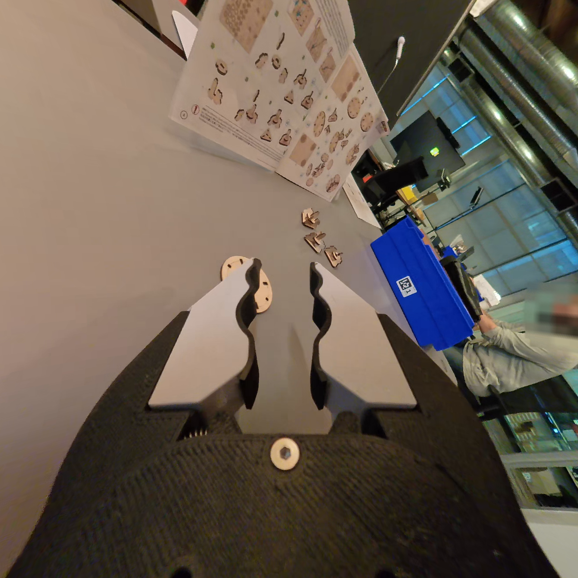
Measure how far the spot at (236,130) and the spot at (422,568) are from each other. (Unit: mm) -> Roughly 312 millimetres
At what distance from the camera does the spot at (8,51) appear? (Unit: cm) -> Roughly 14.1 centimetres
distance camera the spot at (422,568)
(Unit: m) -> Roughly 0.037 metres
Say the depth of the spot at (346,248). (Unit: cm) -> Roughly 45.5 centimetres
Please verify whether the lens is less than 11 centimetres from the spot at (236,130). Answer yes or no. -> No
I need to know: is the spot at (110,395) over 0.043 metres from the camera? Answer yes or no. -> Yes
